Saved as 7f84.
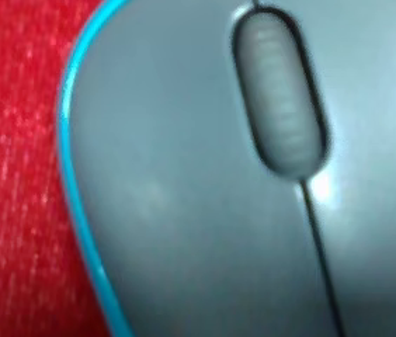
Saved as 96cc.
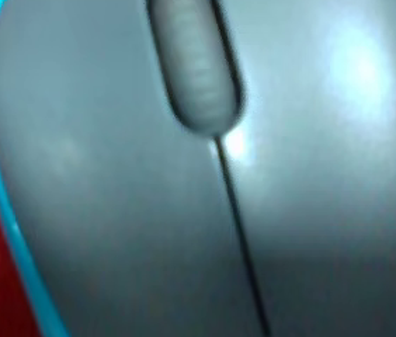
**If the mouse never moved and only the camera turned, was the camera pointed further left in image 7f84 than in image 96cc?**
Yes

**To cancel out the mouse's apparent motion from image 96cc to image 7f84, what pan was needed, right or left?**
Right

